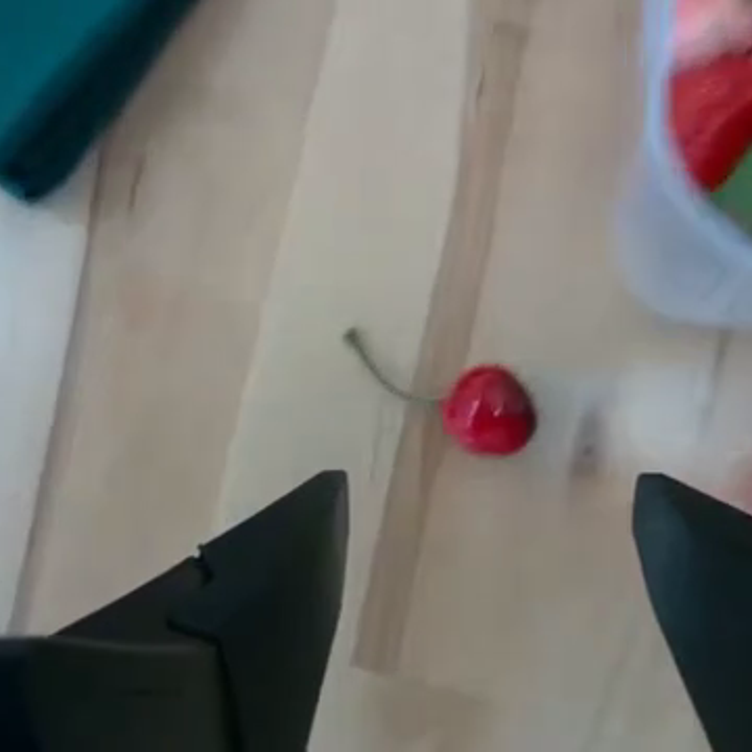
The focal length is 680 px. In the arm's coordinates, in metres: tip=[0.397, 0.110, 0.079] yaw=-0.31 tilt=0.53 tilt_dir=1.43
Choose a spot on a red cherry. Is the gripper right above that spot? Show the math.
Red cherry: pixel (489, 414)
Spot straight below the gripper: (497, 501)
Error right in the picture ≈ -0.002 m
Error up in the picture ≈ 0.022 m
Picture right, in the arm's axes = (cos(yaw), sin(yaw)) = (cos(-0.31), sin(-0.31)) = (0.952, -0.305)
Picture up, in the arm's axes = (-sin(yaw), cos(yaw)) = (0.305, 0.952)
Move = error right × picture right + error up × picture up = -0.002 × (0.952, -0.305) + 0.022 × (0.305, 0.952) = (0.005, 0.022) m
Goal = tip + move = (0.397, 0.110) + (0.005, 0.022) = (0.402, 0.132) m
Length of the move = √(0.005² + 0.022²) = 0.023 m
Lined up (within 0.02 m)? 0.023 ≥ 0.02, so no
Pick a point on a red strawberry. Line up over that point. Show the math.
Red strawberry: pixel (725, 95)
Spot straight below the gripper: (497, 501)
Error right in the picture ≈ 0.052 m
Error up in the picture ≈ 0.089 m
Picture right, in the arm's axes = (cos(yaw), sin(yaw)) = (cos(-0.31), sin(-0.31)) = (0.952, -0.305)
Picture up, in the arm's axes = (-sin(yaw), cos(yaw)) = (0.305, 0.952)
Move = error right × picture right + error up × picture up = 0.052 × (0.952, -0.305) + 0.089 × (0.305, 0.952) = (0.077, 0.069) m
Goal = tip + move = (0.397, 0.110) + (0.077, 0.069) = (0.474, 0.179) m
Length of the move = √(0.077² + 0.069²) = 0.103 m
Lined up already (within 0.02 m)? 0.103 ≥ 0.02, so no
